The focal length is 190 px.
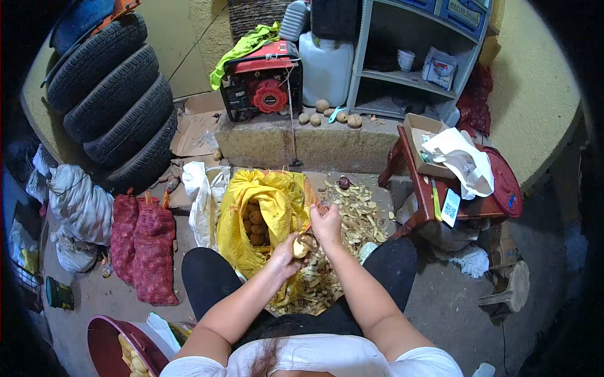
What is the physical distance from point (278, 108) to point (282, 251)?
689 mm

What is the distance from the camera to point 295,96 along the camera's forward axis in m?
0.83

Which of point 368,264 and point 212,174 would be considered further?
point 212,174

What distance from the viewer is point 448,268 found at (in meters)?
0.78

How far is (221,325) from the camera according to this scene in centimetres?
27.5

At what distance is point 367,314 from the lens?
30.3cm

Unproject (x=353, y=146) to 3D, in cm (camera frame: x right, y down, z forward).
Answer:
(27.6, -22.8, 93.3)

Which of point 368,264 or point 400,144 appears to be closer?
point 368,264

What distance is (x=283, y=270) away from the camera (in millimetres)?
376

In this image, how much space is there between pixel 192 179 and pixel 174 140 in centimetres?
49.1

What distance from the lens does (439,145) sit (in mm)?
610

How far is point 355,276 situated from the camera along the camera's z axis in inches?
13.75

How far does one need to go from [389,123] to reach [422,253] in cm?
68.4

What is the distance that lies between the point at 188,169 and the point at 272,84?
1.699ft

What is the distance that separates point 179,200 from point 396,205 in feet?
4.09

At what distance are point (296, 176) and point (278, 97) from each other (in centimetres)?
36.8

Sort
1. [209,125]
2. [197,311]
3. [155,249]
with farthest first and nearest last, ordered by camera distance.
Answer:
1. [209,125]
2. [155,249]
3. [197,311]

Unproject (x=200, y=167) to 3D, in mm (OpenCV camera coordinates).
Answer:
(-426, -104, 755)

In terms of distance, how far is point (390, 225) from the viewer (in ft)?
3.10

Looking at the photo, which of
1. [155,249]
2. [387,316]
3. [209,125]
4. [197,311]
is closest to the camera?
[387,316]

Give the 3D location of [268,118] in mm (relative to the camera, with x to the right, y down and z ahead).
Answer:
(-148, -358, 889)

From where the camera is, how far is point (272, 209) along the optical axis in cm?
48.8
